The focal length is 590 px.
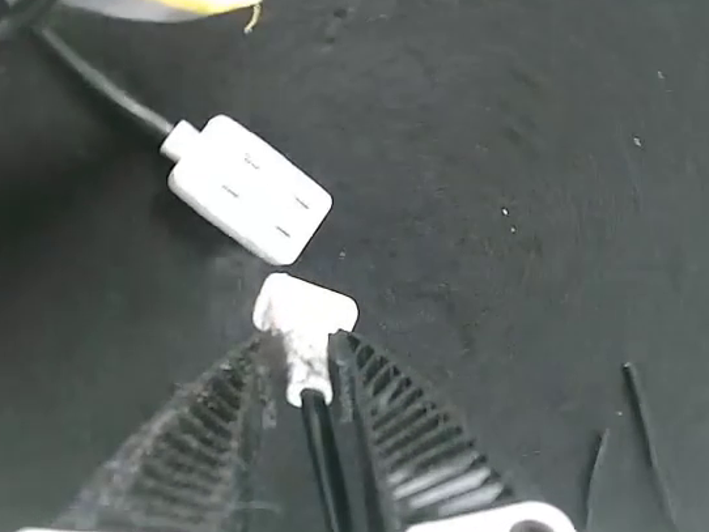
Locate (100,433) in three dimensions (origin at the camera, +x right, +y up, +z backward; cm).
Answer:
(-8.2, -5.4, -19.1)

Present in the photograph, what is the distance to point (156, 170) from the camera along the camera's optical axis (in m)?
0.197

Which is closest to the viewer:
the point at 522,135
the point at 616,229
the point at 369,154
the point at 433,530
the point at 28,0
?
the point at 433,530

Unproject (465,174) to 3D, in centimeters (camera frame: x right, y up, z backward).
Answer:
(4.6, 3.8, -24.9)

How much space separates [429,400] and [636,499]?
0.811ft

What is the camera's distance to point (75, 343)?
0.188m

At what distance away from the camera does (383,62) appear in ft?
0.759

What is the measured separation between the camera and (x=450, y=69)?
0.801 feet

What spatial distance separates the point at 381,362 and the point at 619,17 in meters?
0.245

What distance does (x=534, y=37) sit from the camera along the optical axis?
261 mm

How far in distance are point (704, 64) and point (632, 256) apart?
11.1cm

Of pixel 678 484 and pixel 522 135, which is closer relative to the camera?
pixel 522 135

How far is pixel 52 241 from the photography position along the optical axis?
185mm

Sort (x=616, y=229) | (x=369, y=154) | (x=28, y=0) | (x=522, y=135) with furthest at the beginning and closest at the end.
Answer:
(x=616, y=229)
(x=522, y=135)
(x=369, y=154)
(x=28, y=0)

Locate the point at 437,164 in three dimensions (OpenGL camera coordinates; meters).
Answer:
(0.034, 0.042, -0.243)

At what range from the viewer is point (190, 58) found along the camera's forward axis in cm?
20.1

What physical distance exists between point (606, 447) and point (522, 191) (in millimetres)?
131

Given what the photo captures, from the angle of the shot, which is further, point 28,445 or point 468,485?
point 28,445

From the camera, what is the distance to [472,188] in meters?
0.251

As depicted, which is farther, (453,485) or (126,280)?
(126,280)

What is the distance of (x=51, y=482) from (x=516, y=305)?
0.189 meters

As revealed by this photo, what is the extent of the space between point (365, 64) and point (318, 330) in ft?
0.442

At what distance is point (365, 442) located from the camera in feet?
0.317
